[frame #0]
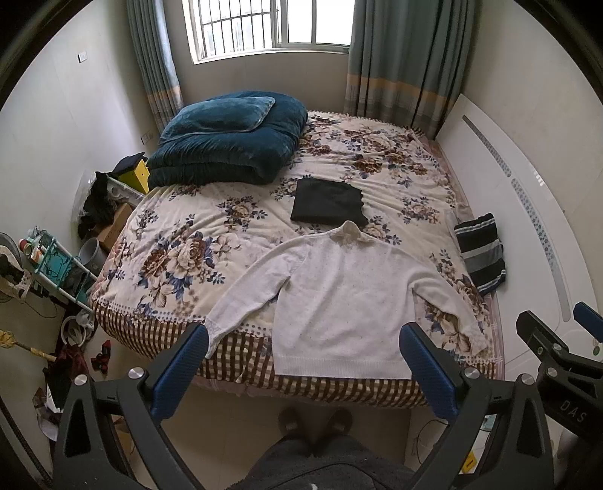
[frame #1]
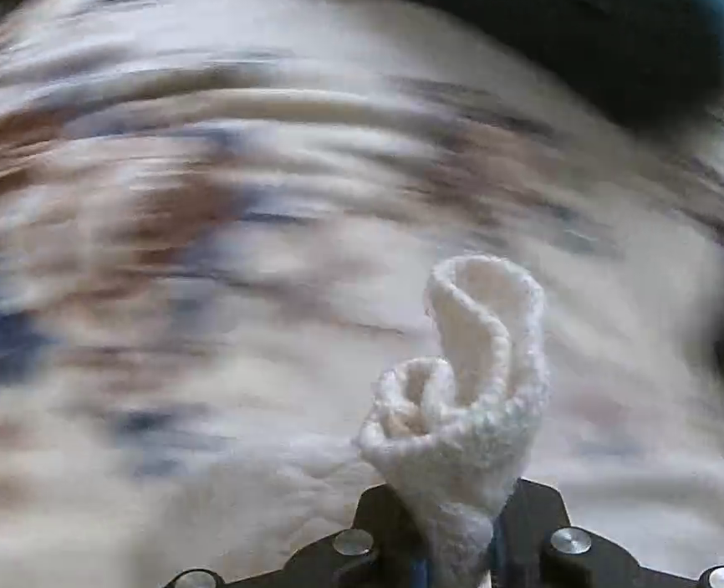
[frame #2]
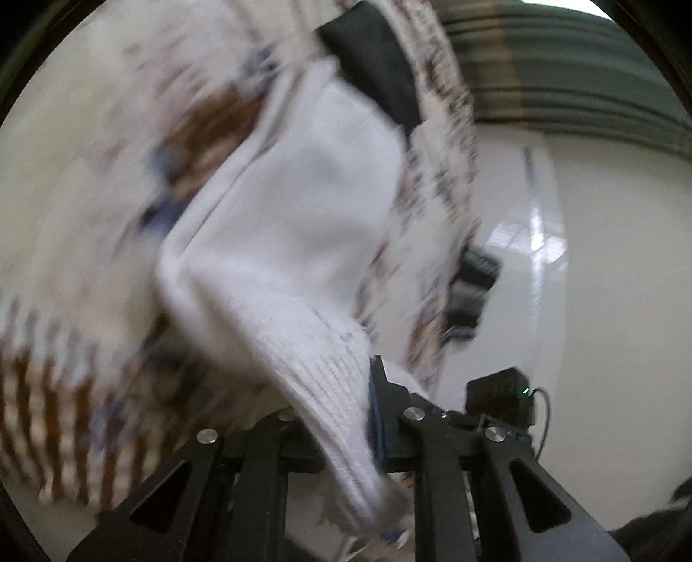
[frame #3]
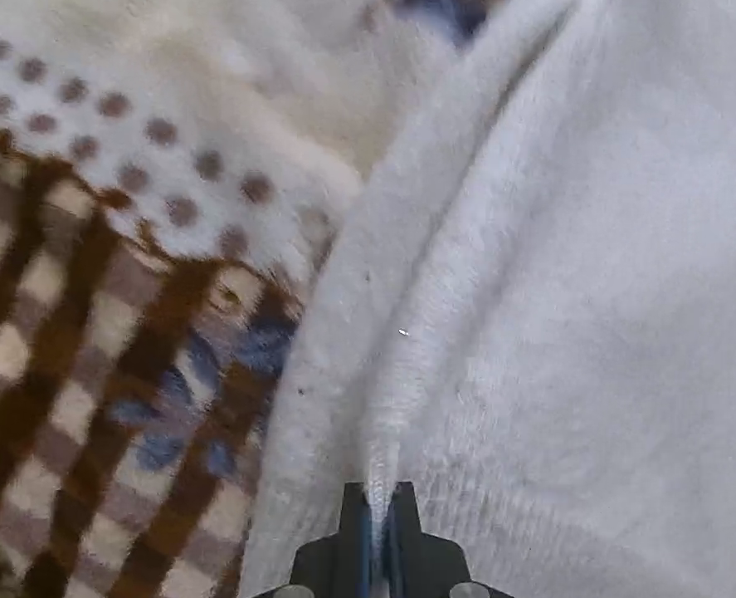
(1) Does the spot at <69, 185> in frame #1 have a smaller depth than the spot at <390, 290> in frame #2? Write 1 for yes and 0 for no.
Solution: 1
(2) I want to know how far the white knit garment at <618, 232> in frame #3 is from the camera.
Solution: about 18.9 centimetres
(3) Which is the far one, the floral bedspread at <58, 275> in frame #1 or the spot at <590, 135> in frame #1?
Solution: the spot at <590, 135> in frame #1
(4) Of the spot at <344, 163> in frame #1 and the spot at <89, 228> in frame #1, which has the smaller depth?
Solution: the spot at <89, 228> in frame #1
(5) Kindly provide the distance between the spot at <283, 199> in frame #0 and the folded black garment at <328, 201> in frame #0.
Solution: about 20.1 centimetres
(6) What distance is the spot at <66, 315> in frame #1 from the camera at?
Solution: about 30.8 centimetres
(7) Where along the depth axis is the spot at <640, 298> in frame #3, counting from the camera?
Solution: about 18.8 centimetres
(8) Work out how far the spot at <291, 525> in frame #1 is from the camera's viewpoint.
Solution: about 26.3 centimetres
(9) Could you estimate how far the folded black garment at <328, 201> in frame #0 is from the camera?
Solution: about 99.8 centimetres
